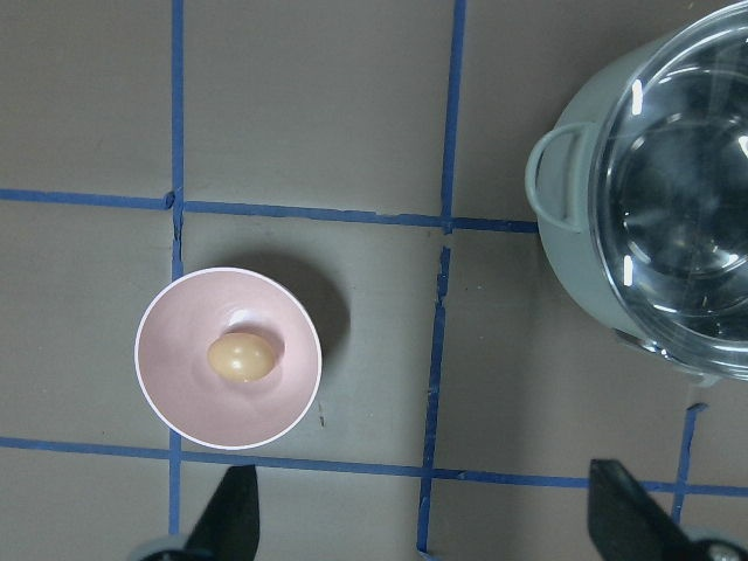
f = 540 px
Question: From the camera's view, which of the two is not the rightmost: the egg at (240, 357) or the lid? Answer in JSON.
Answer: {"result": "the egg"}

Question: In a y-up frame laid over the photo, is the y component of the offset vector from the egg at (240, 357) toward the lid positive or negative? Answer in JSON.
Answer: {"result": "positive"}

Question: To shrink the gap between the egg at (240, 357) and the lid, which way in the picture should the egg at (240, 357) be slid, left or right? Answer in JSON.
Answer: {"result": "right"}

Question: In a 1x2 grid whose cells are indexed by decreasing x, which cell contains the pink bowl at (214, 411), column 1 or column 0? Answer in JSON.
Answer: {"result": "column 1"}

